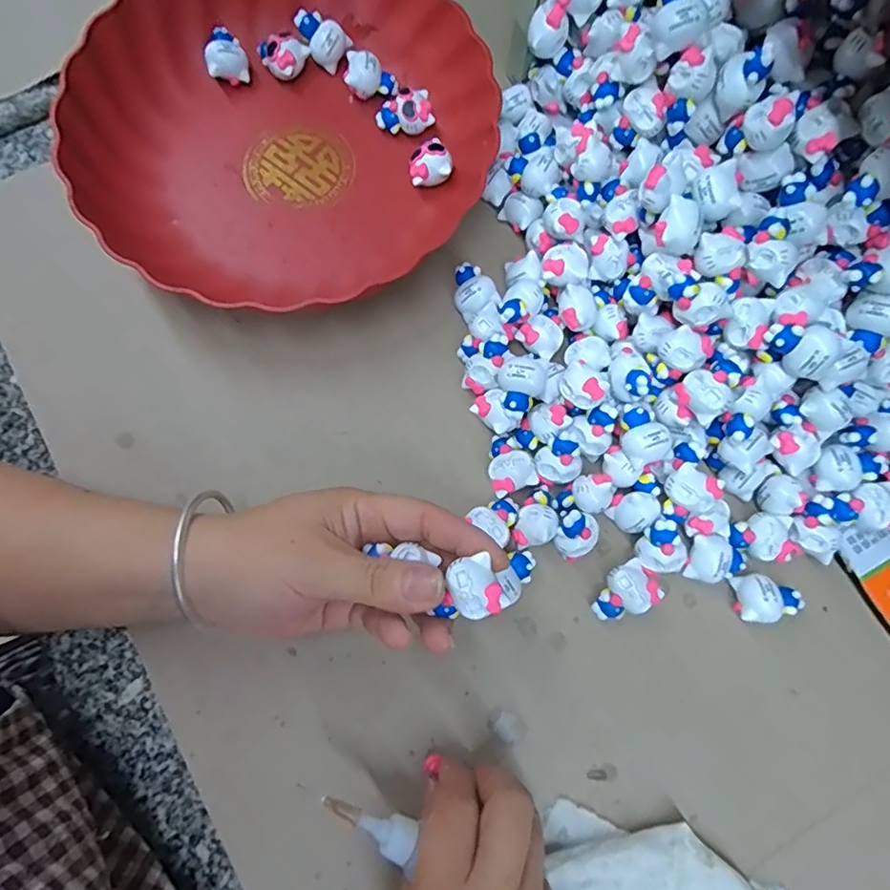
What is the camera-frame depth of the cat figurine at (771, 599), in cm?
29.9
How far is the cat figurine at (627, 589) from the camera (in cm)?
29.9
